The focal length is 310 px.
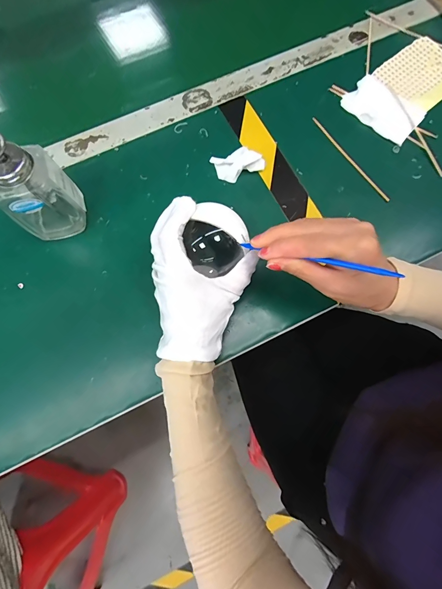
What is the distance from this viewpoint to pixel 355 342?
0.49 m

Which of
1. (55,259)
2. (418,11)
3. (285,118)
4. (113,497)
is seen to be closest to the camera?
(55,259)

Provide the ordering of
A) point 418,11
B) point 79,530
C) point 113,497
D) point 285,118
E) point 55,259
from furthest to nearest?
point 113,497
point 79,530
point 418,11
point 285,118
point 55,259

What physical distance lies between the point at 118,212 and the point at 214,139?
0.15 meters

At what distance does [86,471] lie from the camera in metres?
0.96

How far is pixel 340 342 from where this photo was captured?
495 mm

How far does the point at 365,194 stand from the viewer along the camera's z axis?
1.227 ft

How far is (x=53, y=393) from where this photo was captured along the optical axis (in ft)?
1.03

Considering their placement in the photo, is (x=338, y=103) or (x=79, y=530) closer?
(x=338, y=103)

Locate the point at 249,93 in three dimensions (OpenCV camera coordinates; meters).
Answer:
(0.038, -0.267, 0.409)

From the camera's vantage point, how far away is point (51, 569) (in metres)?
0.65

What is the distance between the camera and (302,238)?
0.24 m

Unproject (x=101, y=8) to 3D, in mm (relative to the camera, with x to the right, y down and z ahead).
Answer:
(-273, -651, 701)

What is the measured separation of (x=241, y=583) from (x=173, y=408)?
139 mm

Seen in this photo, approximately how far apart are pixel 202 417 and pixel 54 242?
0.856ft

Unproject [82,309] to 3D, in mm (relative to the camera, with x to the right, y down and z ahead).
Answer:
(-151, 17, 335)

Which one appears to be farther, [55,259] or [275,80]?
[275,80]

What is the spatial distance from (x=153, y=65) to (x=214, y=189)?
706 millimetres

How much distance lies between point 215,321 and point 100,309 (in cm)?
14.2

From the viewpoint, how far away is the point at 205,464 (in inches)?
10.45

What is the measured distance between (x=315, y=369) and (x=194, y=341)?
307 mm

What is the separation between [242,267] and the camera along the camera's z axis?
28.5cm

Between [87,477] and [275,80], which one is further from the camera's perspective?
[87,477]
